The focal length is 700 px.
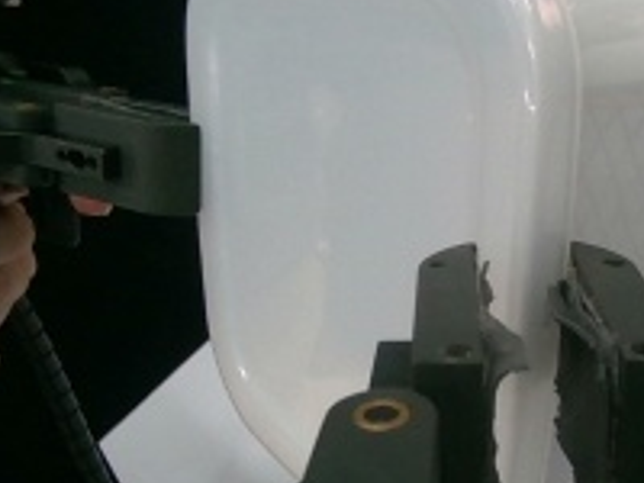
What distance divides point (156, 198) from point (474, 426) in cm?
13.8

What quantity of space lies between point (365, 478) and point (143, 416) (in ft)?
1.805

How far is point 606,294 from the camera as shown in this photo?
84mm

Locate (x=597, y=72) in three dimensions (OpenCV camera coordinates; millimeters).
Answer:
(46, -29, 112)

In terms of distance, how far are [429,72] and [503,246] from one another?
33mm

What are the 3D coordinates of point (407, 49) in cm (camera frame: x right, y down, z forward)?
(1.5, -3.3, 12.0)

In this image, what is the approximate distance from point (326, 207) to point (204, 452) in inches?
15.22

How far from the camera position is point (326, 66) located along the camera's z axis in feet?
0.483

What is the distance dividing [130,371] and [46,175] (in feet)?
3.836

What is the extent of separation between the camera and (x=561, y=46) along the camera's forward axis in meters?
0.095

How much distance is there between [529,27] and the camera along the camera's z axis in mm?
94

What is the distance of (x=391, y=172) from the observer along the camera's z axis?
139 mm

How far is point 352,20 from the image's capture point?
13.2cm

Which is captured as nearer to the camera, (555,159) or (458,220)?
(555,159)

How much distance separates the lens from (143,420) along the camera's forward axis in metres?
0.577

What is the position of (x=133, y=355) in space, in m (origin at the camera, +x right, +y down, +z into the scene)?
(-0.320, 0.201, 1.306)

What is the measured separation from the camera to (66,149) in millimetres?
192

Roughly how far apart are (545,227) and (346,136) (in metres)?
0.060

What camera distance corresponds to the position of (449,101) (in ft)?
0.373
